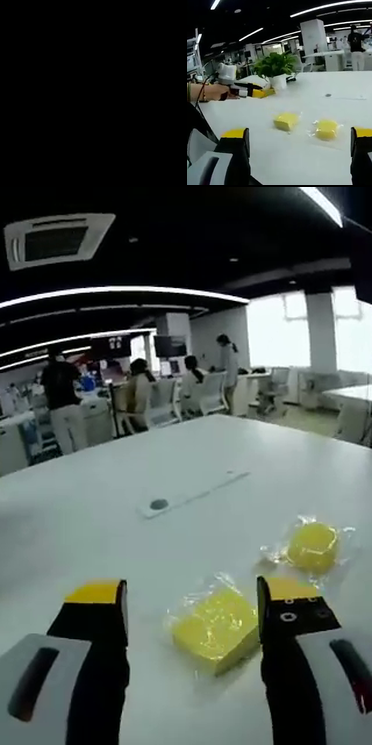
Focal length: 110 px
> I'd like the distance from the camera to the spot at (294, 46). Round it. Don't use digits.
five hundred fifty-four centimetres
> Please report the distance between the lens and the spot at (251, 55). Round it. Don't use digits.
six hundred two centimetres
> How far back from the lens is the spot at (265, 66)? Round it. Don't use digits.
eighty-seven centimetres
> What's the depth to the spot at (238, 90)? Round it. Don't use digits.
thirty-nine centimetres
> Depth check: which is nearer the camera, the spot at (338, 135) or the spot at (350, 65)?
the spot at (338, 135)
